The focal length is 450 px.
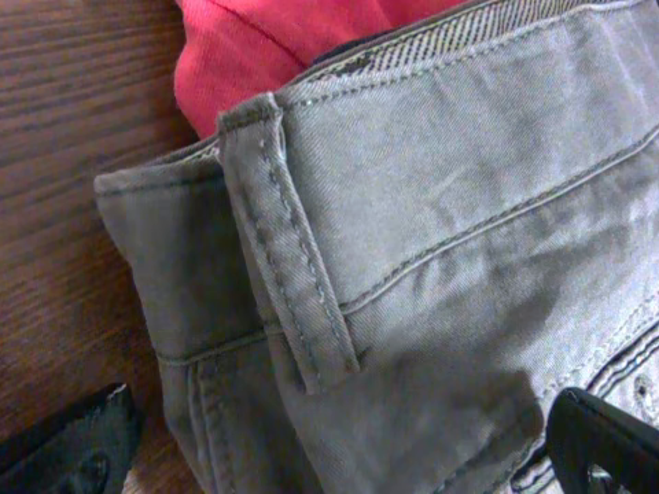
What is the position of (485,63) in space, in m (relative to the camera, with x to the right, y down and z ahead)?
(0.033, -0.038, 0.092)

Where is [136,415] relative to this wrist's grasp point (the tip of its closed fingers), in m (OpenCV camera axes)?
(-0.046, 0.004, 0.007)

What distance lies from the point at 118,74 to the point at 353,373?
98 mm

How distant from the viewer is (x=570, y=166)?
100 millimetres

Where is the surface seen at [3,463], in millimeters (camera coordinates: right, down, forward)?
(-44, 30, 62)

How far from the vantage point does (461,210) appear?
0.290ft

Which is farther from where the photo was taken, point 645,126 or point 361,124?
point 645,126

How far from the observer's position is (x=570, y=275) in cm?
9.8

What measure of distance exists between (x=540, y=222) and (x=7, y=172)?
0.117 m

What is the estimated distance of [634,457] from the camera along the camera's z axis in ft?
0.223

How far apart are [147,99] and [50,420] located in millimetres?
83

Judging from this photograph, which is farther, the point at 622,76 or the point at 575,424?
the point at 622,76

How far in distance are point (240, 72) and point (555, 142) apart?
77 millimetres

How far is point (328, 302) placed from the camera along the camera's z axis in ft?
0.246

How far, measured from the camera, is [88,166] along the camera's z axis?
108 mm

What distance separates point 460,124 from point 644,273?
6.7 centimetres

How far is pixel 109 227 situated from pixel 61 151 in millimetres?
35

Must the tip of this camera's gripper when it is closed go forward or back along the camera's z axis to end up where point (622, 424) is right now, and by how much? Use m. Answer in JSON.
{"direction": "back", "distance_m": 0.022}

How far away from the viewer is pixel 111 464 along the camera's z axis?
87 mm

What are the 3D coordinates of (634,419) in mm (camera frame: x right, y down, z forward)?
(52, 29, 74)

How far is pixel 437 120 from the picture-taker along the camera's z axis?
0.086 m

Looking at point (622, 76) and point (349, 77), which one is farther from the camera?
point (622, 76)

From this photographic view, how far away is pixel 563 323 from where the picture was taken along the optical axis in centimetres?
9.7

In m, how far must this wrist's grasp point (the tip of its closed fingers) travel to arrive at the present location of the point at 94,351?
0.056

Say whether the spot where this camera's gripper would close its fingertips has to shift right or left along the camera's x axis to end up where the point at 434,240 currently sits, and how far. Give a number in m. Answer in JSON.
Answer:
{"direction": "right", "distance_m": 0.018}
